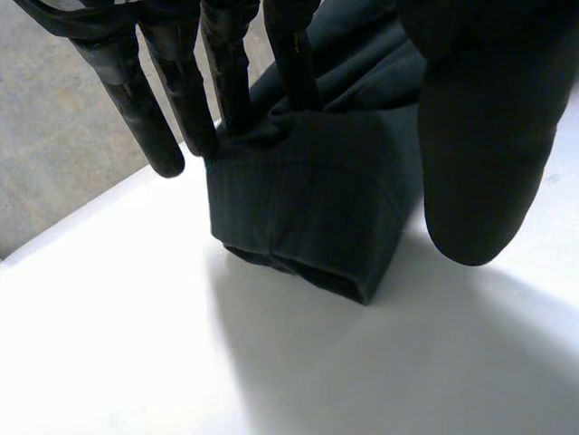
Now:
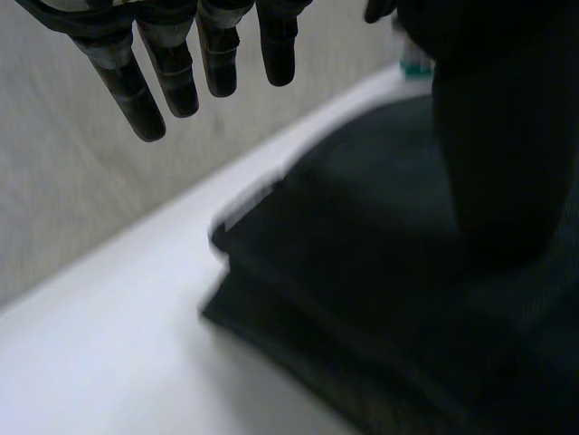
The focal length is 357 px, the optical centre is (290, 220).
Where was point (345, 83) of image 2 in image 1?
out of view
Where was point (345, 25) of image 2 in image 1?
out of view
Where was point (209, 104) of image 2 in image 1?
out of view
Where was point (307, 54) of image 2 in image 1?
out of view
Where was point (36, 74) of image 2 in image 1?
out of view
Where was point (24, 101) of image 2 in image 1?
out of view
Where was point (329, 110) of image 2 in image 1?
out of view
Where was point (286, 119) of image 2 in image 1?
out of view
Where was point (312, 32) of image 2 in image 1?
out of view
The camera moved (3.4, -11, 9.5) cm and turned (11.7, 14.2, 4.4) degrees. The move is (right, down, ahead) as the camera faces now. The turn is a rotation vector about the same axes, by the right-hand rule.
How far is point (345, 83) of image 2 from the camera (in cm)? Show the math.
Match in image 1: out of view, so can't triangulate
Depth by eye ≈ 79.6 cm
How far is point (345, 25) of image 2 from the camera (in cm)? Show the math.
Match in image 1: out of view, so can't triangulate
Depth by eye ≈ 77.5 cm
